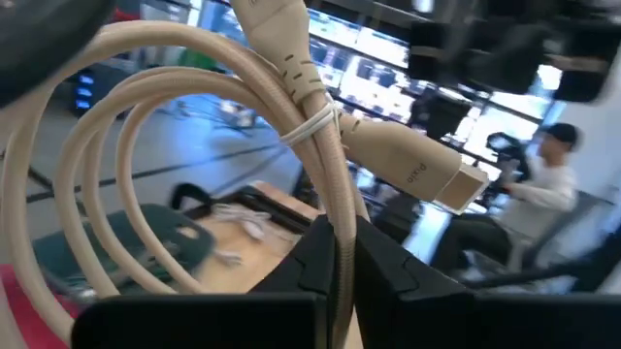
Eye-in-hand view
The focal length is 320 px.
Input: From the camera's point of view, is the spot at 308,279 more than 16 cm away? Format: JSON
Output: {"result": false}
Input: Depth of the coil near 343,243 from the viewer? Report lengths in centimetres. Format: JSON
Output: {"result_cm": 8.7}
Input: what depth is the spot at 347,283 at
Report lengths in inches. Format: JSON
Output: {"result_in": 3.4}
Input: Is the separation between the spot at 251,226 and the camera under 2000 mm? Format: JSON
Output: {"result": true}
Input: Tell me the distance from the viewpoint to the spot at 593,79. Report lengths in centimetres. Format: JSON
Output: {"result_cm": 25.9}
